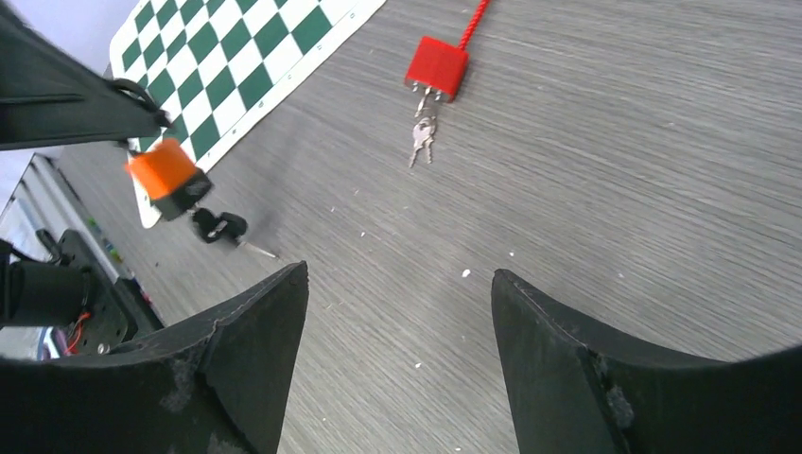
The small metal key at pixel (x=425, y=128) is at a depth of 10.9in.
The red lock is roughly 1.3in across.
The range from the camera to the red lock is 10.2in.
